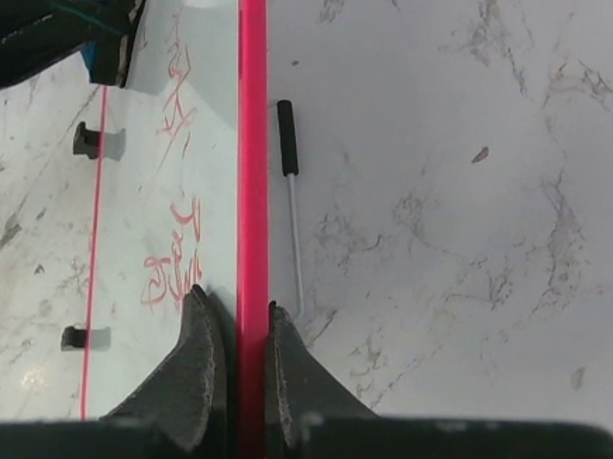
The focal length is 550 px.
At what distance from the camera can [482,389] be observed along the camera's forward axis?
0.30 m

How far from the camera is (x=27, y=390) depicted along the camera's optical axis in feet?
1.25

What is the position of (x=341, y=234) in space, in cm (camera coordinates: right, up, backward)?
(2.1, -0.3, -34.1)

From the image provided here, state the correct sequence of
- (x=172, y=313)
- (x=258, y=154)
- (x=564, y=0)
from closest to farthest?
(x=258, y=154)
(x=172, y=313)
(x=564, y=0)

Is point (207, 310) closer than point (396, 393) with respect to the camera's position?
Yes

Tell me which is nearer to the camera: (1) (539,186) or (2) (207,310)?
(2) (207,310)

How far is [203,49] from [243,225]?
76mm

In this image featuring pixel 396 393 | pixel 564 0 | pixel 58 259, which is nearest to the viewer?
pixel 396 393

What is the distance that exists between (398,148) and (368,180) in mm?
27

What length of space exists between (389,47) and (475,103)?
0.226 feet

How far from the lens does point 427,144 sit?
1.114ft

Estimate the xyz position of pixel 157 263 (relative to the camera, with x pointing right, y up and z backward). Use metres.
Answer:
(-0.053, -0.012, -0.191)

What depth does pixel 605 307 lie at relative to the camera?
0.29 meters

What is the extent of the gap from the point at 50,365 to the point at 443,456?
407mm

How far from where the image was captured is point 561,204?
30.8 centimetres

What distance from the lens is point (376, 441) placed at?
0.113 ft

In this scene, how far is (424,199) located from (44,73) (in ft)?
1.12

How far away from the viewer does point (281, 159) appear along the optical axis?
36.6cm

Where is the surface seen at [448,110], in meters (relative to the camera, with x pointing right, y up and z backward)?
(0.085, 0.071, -0.341)

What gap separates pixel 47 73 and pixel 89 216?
0.15 meters

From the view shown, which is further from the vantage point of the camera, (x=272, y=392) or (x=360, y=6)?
(x=360, y=6)

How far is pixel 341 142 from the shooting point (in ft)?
1.17

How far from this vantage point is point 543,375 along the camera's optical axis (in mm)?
289
